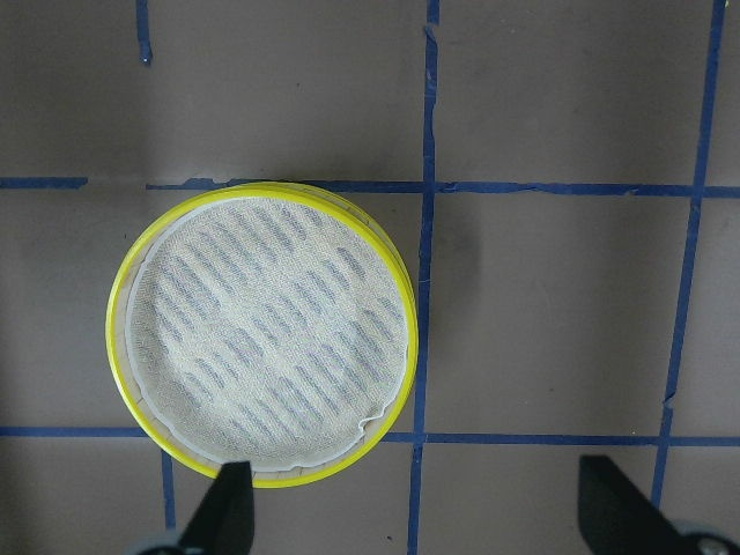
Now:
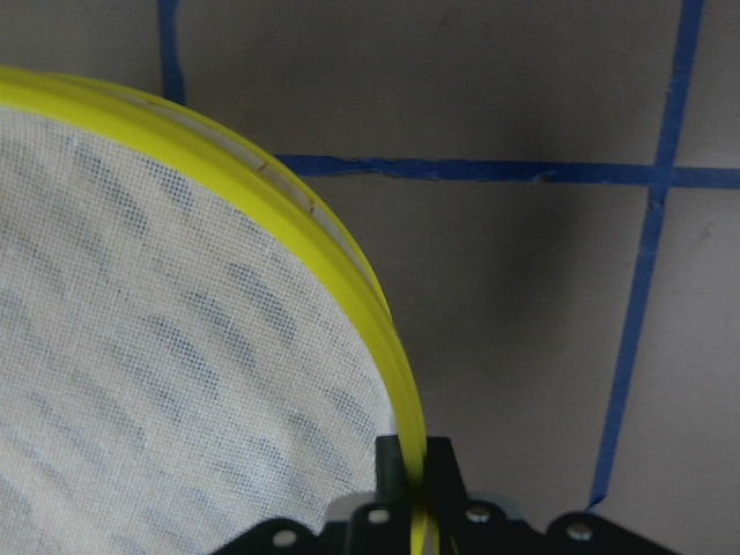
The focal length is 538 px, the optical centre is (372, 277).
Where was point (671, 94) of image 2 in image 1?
[700, 146]
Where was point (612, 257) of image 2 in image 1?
[671, 238]
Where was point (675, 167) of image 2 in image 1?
[705, 186]
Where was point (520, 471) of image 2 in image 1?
[619, 376]
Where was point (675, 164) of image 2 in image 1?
[705, 185]
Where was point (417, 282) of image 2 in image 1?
[558, 255]
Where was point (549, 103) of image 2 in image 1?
[633, 152]
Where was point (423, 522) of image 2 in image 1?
moved
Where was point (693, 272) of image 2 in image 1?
[719, 247]
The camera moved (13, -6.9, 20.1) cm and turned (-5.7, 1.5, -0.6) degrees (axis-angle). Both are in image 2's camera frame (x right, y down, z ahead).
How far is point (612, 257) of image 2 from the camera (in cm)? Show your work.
Same point in image 1: (671, 238)
Lens distortion: small
With the camera's turn undone = (671, 238) rotated by (5.7, -1.5, 0.6) degrees = (657, 188)
Parallax in y = 188 - 257 = -69 px
Pixels from centre = 188 - 277 = -89 px
Depth = (focal length * move down - pixels from centre * move ahead) / parallax = (538 * (-6.9) - (-89) * 20.1) / (-69) = (-3712.2 - (-1788.9)) / (-69) = -1923.3 / (-69) = 27.9 cm
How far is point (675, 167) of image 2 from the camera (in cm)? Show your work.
Same point in image 1: (705, 186)
Lens distortion: small
With the camera's turn undone = (705, 186) rotated by (5.7, -1.5, 0.6) degrees = (694, 135)
Parallax in y = 135 - 167 = -32 px
Pixels from centre = 135 - 277 = -142 px
Depth = (focal length * move down - pixels from centre * move ahead) / parallax = (538 * (-6.9) - (-142) * 20.1) / (-32) = (-3712.2 - (-2854.2)) / (-32) = -858 / (-32) = 26.8 cm
